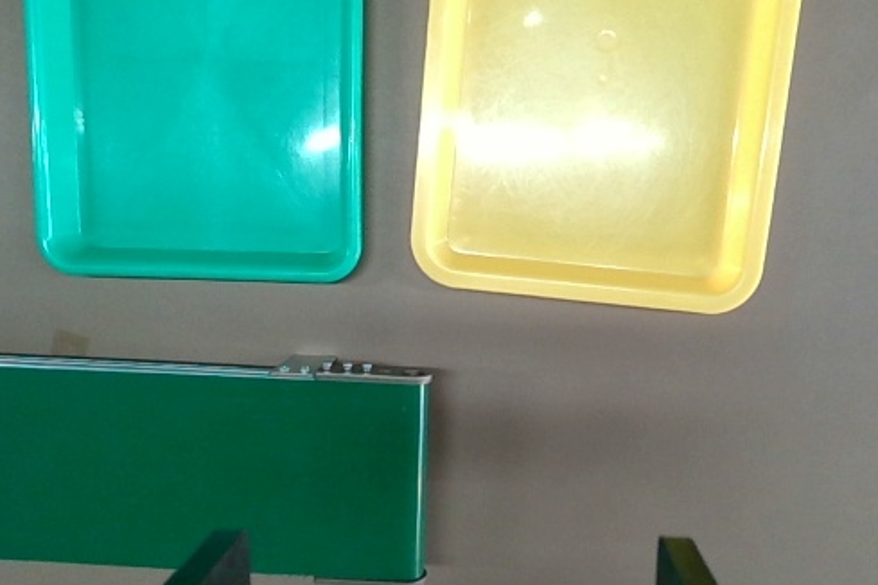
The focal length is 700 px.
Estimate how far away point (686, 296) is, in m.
0.529
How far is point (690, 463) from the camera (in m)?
0.568
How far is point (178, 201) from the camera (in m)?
0.550
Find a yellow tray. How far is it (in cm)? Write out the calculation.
Location: (614, 8)
Opposite edges: (425, 61), (787, 91)
Size in pixels = √((787 - 425)² + (91 - 61)²) = 363 px
True size ≈ 26.4 cm
Distance = focal length × true size / size in pixels = 700 × 26.4 / 363 = 50.9 cm
